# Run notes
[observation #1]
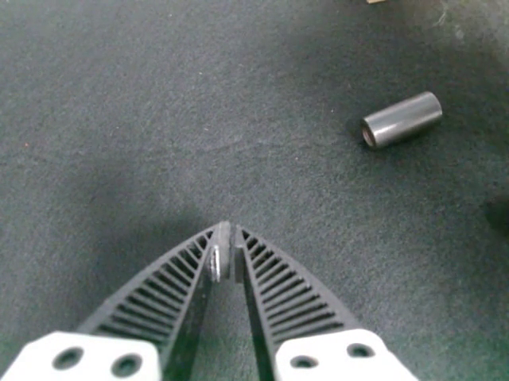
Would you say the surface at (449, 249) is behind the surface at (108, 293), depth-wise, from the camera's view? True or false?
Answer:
False.
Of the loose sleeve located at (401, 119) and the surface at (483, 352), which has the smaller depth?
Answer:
The surface at (483, 352).
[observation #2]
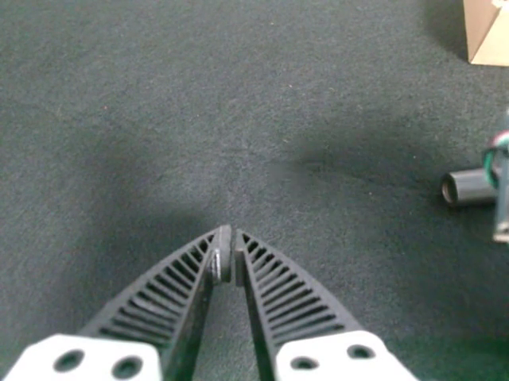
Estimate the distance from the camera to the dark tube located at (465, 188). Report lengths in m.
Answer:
0.173m.
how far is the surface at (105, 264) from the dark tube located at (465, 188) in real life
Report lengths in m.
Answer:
0.187m.
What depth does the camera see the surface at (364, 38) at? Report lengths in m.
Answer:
0.245m.
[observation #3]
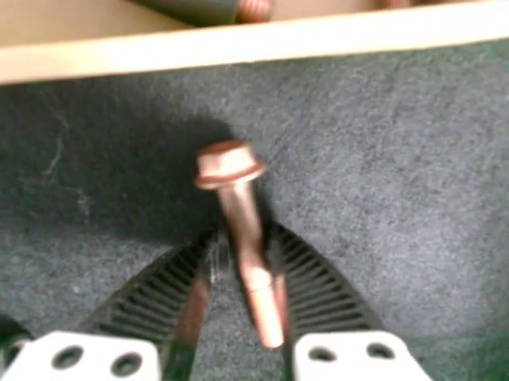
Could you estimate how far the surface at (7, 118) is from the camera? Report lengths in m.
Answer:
0.107m.
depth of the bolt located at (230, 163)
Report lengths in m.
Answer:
0.103m.
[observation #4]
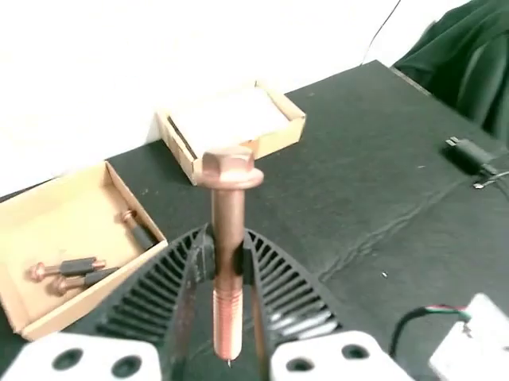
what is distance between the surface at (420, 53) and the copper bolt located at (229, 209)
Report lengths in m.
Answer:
0.750m.
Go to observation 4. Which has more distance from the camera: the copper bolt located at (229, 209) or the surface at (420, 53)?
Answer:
The surface at (420, 53).
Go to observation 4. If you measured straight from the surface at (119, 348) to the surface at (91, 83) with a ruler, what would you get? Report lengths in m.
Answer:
0.416m.
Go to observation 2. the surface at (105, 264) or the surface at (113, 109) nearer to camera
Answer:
The surface at (105, 264).
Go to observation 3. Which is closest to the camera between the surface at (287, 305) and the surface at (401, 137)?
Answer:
The surface at (287, 305).
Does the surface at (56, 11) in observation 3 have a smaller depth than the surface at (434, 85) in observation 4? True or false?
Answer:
True.
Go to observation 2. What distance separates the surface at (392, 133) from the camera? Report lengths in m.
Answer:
0.209m.
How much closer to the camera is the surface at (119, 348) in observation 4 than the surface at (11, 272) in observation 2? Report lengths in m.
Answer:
0.123m.
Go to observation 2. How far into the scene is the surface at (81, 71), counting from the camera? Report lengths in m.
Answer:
0.264m.
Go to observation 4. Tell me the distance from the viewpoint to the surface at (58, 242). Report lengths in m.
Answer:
0.430m.
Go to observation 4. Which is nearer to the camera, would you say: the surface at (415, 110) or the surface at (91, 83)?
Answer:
The surface at (91, 83).
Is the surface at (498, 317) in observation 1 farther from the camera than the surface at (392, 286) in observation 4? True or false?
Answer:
False.
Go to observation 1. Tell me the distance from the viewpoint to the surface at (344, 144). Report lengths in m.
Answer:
0.188m.
